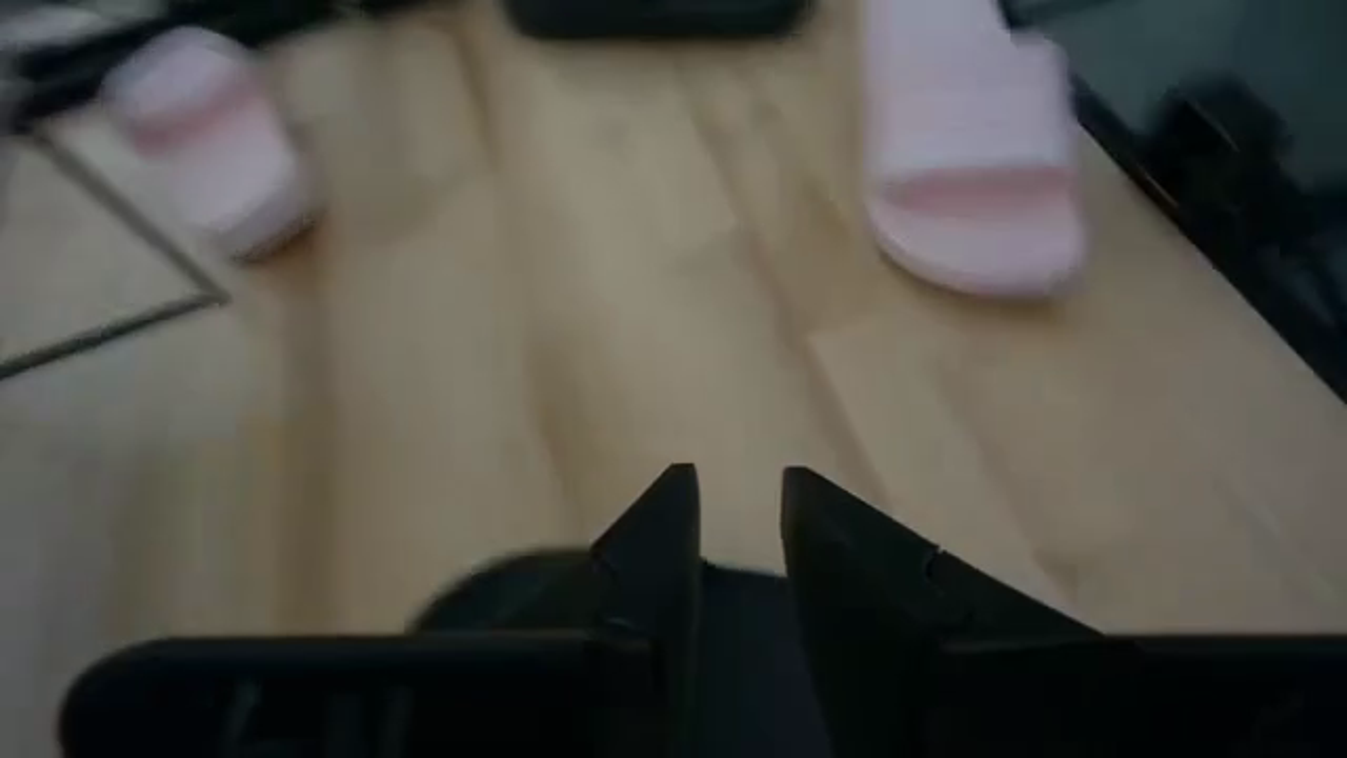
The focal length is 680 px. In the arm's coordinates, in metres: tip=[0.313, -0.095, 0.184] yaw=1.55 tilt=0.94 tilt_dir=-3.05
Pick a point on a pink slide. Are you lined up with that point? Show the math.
Pink slide: pixel (971, 125)
Spot straight below the gripper: (778, 685)
Offset right in the picture ≈ 0.116 m
Offset up in the picture ≈ 0.244 m
Picture right, in the arm's axes = (cos(yaw), sin(yaw)) = (cos(1.55), sin(1.55)) = (0.021, 1.000)
Picture up, in the arm's axes = (-sin(yaw), cos(yaw)) = (-1.000, 0.021)
Move = offset right * picture right + offset up * picture up = 0.116 * (0.021, 1.000) + 0.244 * (-1.000, 0.021) = (-0.242, 0.121) m
Goal = tip + move = (0.313, -0.095) + (-0.242, 0.121) = (0.071, 0.026) m
Length of the move = sqrt((-0.242)^2 + 0.121^2) = 0.271 m
Lined up (within 0.02 m)? 0.271 >= 0.02, so no
